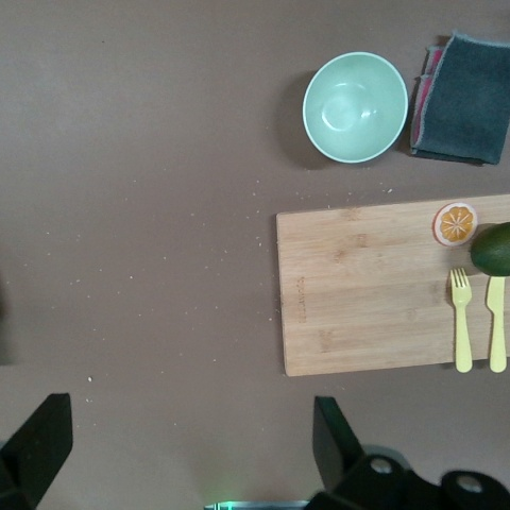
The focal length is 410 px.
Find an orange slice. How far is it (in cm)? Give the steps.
Position in the image: (456, 222)
Edge pixels: (434, 224), (477, 224)
Size in the image = 477 - 434 = 43 px
Real size ≈ 5.7 cm
Depth = focal length * real size / size in the image = 410 * 5.7 / 43 = 54.3 cm
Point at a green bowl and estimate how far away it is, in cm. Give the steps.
Position in the image: (356, 96)
Edge pixels: (355, 52), (355, 162)
Size in the image = 162 - 52 = 110 px
Real size ≈ 11.9 cm
Depth = focal length * real size / size in the image = 410 * 11.9 / 110 = 44.4 cm
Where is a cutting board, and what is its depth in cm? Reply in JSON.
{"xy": [366, 281], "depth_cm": 55.6}
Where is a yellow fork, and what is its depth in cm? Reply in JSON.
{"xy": [458, 276], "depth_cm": 54.9}
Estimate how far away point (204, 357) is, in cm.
60.2
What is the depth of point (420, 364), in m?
0.603
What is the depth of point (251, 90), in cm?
50.9
